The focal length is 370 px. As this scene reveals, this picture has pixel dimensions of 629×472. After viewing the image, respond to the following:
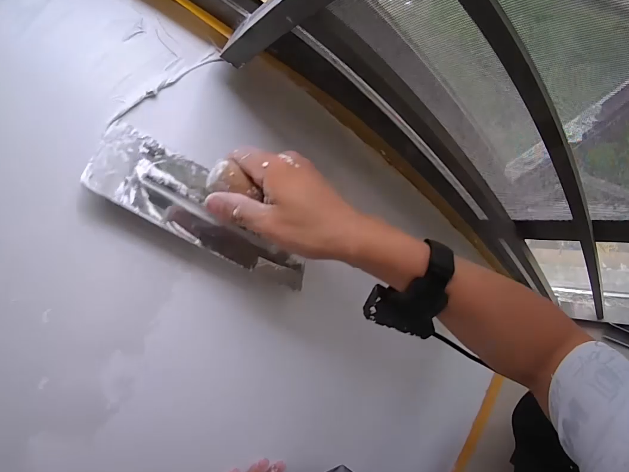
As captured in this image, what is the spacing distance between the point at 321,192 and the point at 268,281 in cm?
14.1

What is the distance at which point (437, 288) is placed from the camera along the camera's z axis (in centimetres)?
28.2

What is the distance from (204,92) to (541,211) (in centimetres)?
45.4

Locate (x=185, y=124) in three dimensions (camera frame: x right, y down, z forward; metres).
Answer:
(-0.126, -0.111, 0.336)

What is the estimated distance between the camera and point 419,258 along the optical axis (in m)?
0.281

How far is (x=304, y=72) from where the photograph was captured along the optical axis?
1.255 feet

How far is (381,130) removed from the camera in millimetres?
436

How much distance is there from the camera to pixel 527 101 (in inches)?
9.70

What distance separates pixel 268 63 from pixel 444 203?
0.337 m

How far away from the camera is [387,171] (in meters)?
0.511

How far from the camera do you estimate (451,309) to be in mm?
296

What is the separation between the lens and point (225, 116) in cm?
36.5

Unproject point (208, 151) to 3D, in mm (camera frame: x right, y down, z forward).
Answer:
(-105, -85, 352)

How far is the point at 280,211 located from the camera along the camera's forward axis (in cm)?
27.9

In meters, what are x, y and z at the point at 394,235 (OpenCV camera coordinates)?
(0.063, 0.000, 0.283)

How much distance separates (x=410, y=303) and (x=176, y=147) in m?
0.260

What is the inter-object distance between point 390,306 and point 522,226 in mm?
303
